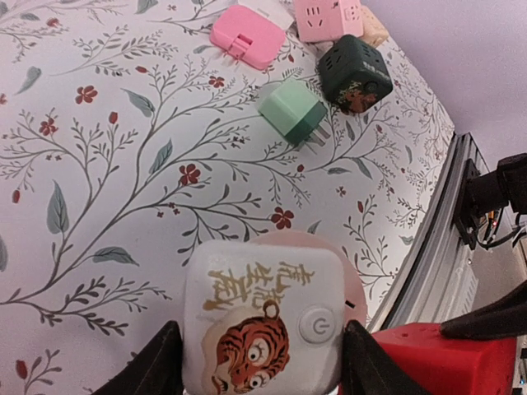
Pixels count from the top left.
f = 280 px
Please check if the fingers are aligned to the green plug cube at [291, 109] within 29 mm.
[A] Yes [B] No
[B]
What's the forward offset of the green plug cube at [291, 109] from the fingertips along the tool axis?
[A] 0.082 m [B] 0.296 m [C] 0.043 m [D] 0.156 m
[D]
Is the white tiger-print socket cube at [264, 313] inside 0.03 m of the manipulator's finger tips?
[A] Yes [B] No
[A]
